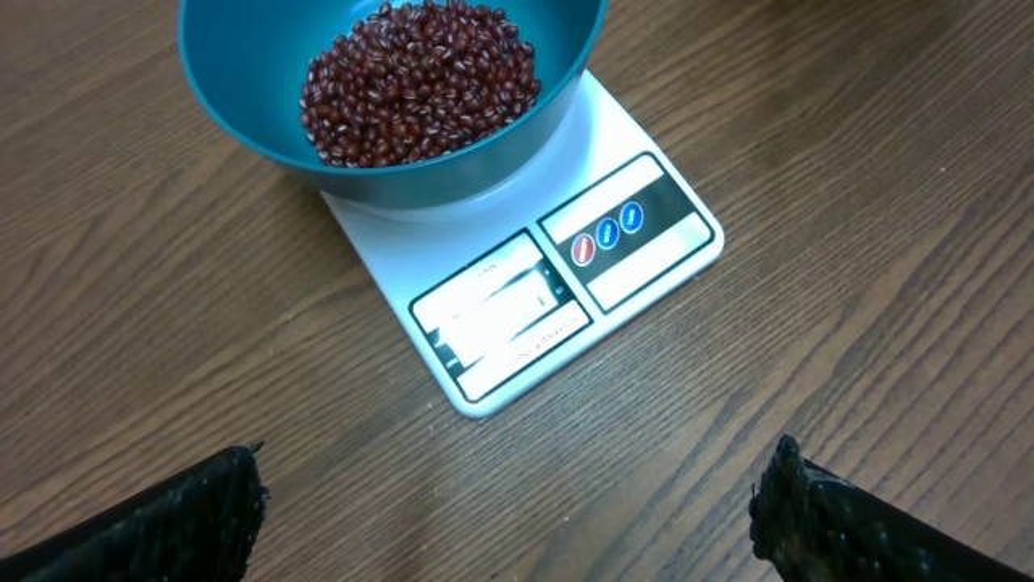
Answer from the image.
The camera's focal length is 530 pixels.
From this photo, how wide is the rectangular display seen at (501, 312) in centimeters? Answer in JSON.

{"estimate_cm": 6.7}

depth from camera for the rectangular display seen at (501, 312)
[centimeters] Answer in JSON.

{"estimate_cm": 24.4}

